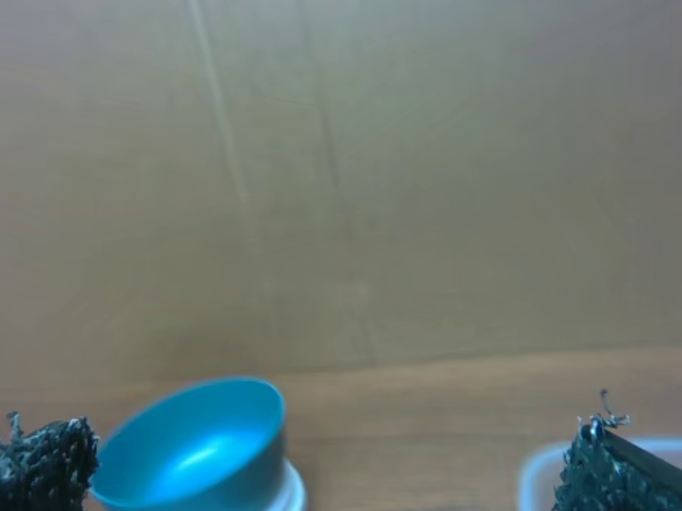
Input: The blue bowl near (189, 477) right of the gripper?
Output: no
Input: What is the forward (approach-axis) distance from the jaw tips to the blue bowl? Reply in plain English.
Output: The remaining forward travel before the fingers are even with the blue bowl is 26.6 centimetres.
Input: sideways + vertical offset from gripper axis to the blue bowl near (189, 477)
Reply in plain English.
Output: The sideways and vertical offset from the gripper's axis to the blue bowl near (189, 477) is 13.9 centimetres to the left and 30.0 centimetres down.
